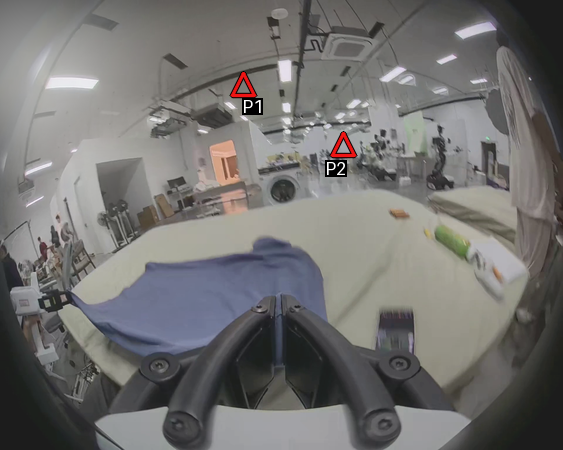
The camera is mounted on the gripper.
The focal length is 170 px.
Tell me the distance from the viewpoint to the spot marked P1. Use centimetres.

609 cm

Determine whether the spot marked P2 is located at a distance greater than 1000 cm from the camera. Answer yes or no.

no

